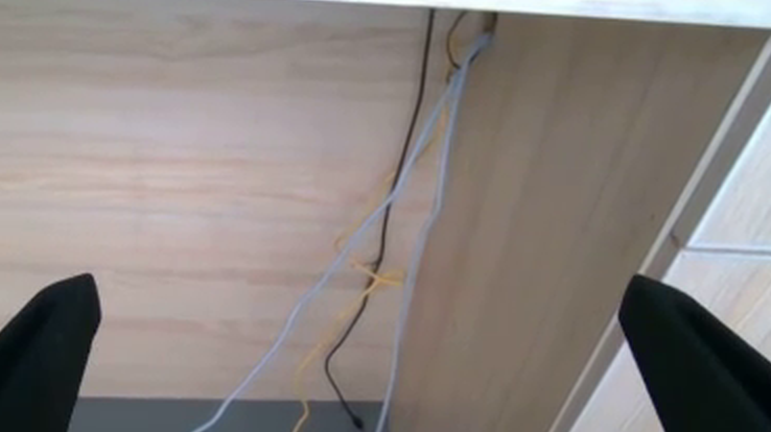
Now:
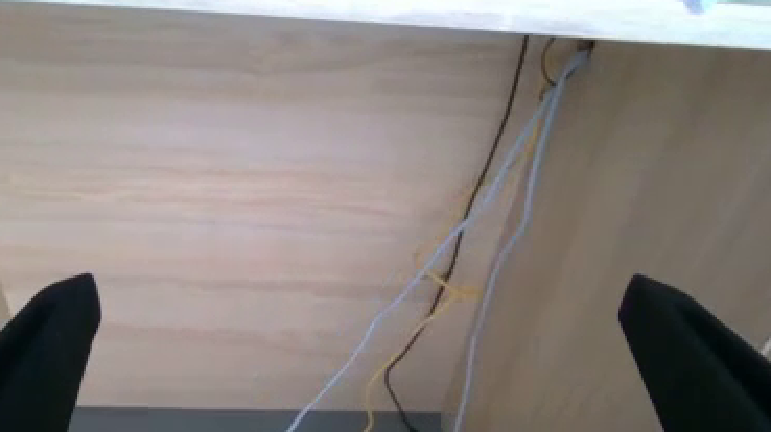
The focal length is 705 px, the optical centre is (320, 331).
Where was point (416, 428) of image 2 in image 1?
[359, 417]
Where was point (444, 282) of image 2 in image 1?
[370, 269]
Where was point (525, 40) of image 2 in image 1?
[431, 19]
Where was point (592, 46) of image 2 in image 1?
[494, 25]
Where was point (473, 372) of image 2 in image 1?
[407, 360]
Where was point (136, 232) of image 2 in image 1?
[63, 220]
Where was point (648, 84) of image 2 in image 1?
[534, 63]
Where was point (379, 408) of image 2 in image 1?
[315, 396]
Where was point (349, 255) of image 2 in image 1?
[278, 242]
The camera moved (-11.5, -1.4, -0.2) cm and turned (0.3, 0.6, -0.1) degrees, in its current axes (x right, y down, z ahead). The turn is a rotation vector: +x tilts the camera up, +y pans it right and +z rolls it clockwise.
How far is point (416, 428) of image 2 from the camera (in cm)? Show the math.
Same point in image 1: (359, 417)
Lens distortion: small
With the camera's turn undone = (359, 417) rotated by (-0.3, -0.6, 0.1) degrees = (351, 421)
Shift in x = 351 - 416 = -65 px
Pixels from centre = 351 - 320 = 31 px
Depth = (focal length · move right - pixels from centre · move ahead) / shift = (705 · (-11.5) - 31 · (-0.2)) / (-65) = (-8107.5 - (-6.2)) / (-65) = -8101.3 / (-65) = 124.6 cm
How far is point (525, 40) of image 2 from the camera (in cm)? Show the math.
Same point in image 1: (431, 19)
Lens distortion: small
With the camera's turn undone = (431, 19) rotated by (-0.3, -0.6, 0.1) degrees = (424, 24)
Shift in x = 424 - 525 = -101 px
Pixels from centre = 424 - 320 = 104 px
Depth = (focal length · move right - pixels from centre · move ahead) / shift = (705 · (-11.5) - 104 · (-0.2)) / (-101) = (-8107.5 - (-20.8)) / (-101) = -8086.7 / (-101) = 80.1 cm
